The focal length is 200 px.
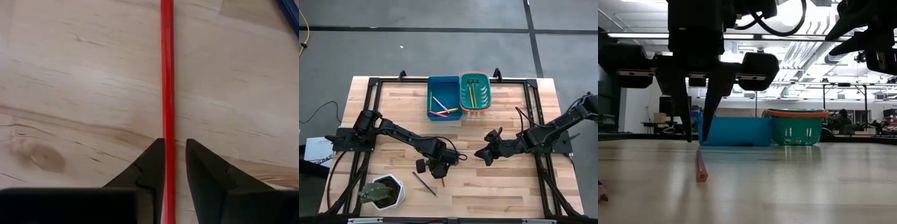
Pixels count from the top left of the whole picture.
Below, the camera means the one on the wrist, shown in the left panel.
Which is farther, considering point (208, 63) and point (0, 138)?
point (0, 138)

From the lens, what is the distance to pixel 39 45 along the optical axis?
0.13m

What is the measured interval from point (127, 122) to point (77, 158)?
0.140 feet

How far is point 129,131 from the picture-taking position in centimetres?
13.2

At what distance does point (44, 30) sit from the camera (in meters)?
0.13

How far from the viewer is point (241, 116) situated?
0.406 ft

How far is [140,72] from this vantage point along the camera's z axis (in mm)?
127

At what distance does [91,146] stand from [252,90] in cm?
10.9

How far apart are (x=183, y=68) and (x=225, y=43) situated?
0.03m

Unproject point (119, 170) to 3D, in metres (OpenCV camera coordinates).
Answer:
(-0.020, 0.039, 0.136)

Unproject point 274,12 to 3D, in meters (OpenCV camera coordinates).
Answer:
(0.074, -0.059, 0.115)

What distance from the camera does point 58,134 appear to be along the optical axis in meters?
0.14

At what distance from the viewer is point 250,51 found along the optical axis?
0.12 m

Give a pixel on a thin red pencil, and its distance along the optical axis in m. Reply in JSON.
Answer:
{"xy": [167, 74], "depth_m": 0.123}

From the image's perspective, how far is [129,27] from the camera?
0.410 feet

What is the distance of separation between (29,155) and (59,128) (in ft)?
0.10
